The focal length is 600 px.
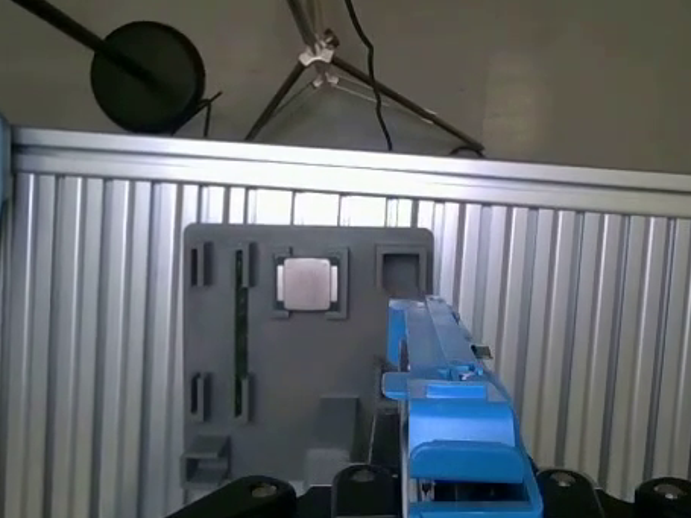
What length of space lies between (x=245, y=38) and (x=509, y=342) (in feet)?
3.383

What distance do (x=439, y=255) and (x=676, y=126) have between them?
107.9 centimetres

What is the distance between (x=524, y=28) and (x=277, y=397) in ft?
3.649

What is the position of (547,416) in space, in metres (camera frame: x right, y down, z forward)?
(0.173, 0.136, 0.507)

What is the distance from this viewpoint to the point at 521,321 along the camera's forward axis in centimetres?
50.5

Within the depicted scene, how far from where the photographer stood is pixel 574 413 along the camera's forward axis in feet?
1.661

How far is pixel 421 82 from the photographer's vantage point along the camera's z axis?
1.308m

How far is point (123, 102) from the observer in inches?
50.05

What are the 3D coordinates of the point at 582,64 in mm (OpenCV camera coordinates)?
(530, -435, 1303)

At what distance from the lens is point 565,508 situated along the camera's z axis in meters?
0.102

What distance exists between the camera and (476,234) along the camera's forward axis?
504mm

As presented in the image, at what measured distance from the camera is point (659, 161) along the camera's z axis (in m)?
1.304

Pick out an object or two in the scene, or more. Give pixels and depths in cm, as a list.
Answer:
- slatted table (690,331): 50.1 cm

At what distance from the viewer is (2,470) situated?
0.520 m

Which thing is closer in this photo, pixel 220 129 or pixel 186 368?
pixel 186 368

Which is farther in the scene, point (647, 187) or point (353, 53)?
point (353, 53)

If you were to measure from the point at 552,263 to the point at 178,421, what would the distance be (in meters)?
0.342
